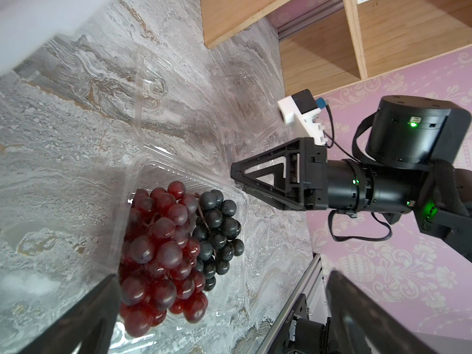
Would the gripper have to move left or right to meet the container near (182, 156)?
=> Left.
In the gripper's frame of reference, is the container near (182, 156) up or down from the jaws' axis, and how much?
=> 31 mm down.
